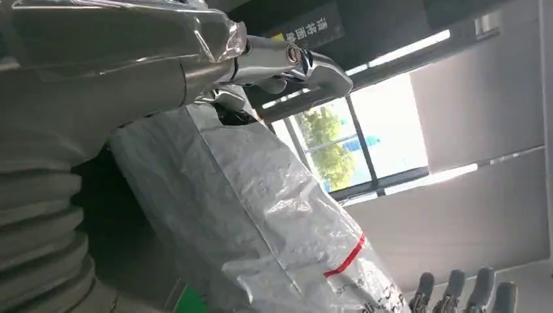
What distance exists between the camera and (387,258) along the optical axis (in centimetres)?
331.1

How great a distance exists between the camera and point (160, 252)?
0.352 meters
